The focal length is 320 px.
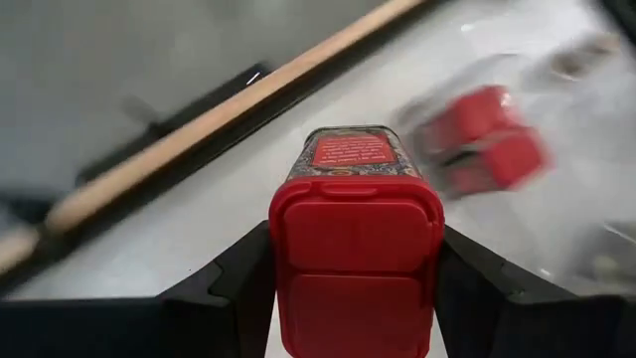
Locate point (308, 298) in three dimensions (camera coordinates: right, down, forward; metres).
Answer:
(-0.003, 0.034, 0.093)

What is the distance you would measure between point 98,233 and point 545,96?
0.551 meters

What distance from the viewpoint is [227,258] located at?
75mm

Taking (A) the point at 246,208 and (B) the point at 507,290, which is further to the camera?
(A) the point at 246,208

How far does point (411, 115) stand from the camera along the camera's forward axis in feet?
1.253

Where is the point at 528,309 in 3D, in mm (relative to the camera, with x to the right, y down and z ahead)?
(37, 23, 56)

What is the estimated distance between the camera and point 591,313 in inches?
1.77

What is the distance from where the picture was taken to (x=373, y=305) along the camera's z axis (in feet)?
0.300

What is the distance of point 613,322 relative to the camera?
0.138 ft

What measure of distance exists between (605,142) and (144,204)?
588mm

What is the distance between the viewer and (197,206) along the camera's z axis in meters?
0.314

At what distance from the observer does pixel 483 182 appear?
12.61 inches

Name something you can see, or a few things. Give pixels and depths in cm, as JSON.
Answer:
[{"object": "red boxy spice tin", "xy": [355, 239], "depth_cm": 8.6}]

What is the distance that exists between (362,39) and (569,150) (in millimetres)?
317

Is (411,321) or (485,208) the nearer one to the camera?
(411,321)

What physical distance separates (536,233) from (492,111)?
0.626 feet

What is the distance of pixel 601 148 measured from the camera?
0.441 metres

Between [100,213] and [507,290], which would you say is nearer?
[507,290]
